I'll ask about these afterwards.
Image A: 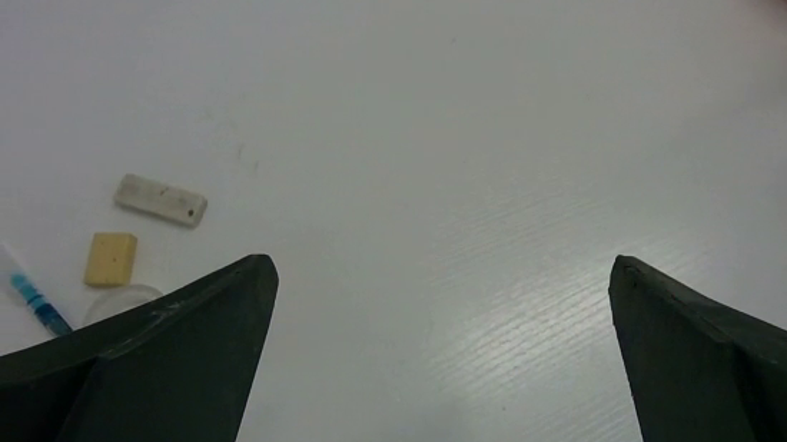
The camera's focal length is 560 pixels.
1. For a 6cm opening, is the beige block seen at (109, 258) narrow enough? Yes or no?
Yes
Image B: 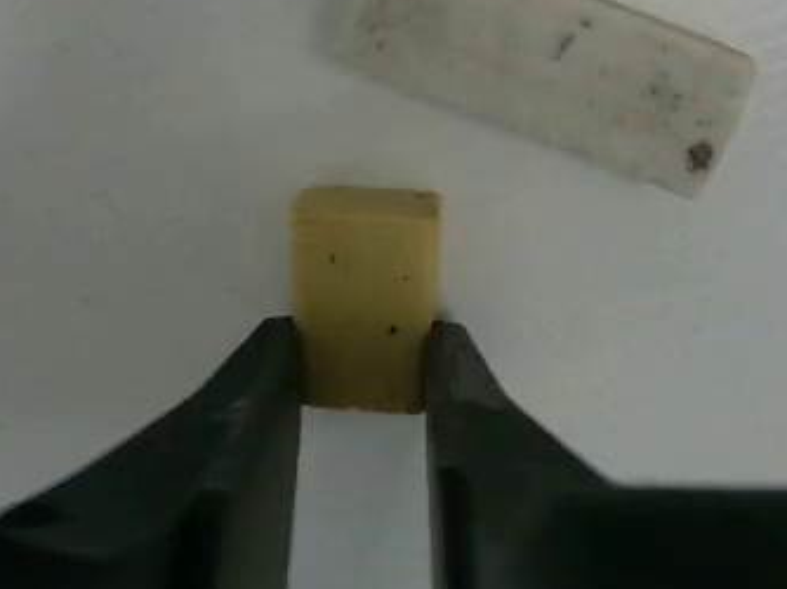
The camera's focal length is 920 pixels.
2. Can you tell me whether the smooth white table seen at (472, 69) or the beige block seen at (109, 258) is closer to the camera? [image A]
beige block
